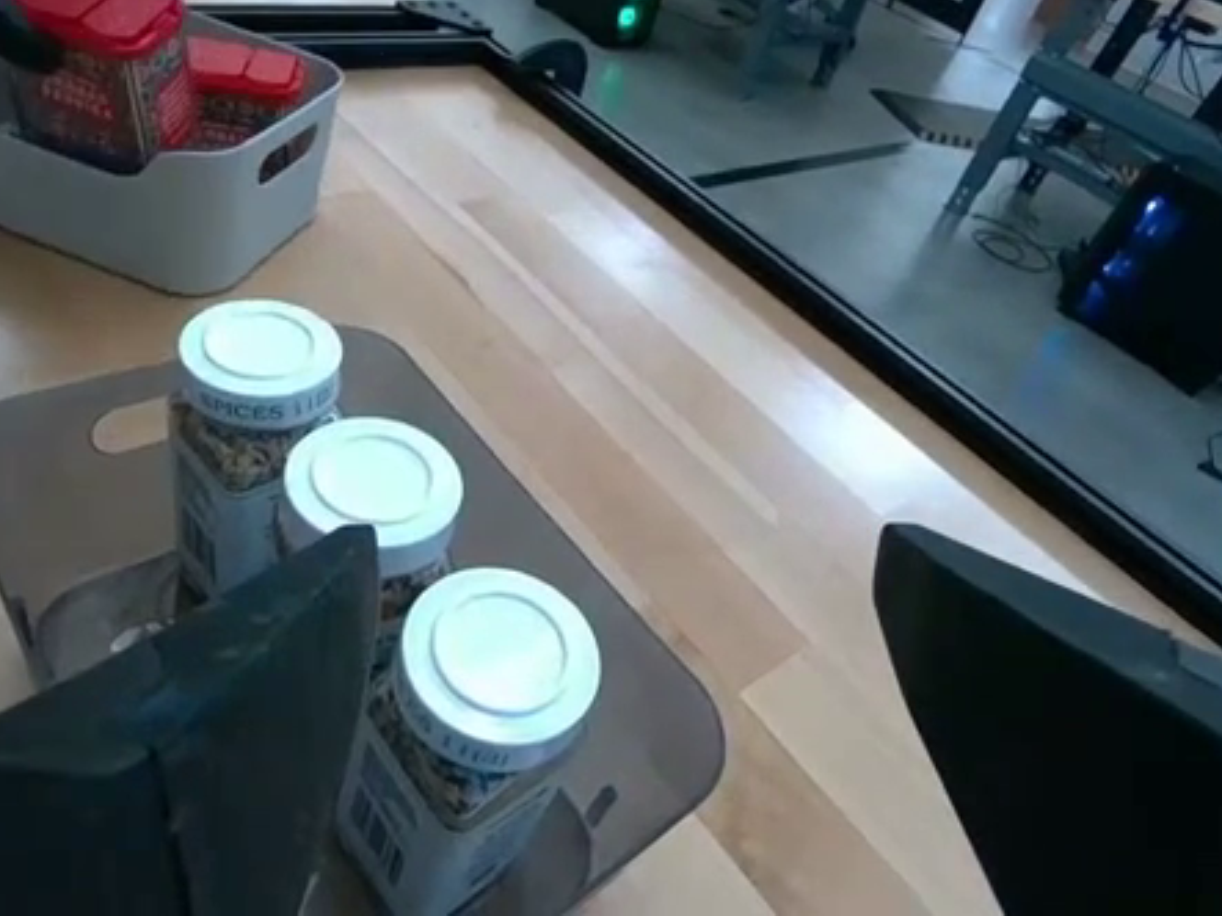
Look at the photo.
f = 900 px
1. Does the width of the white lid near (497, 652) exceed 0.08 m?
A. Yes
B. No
B
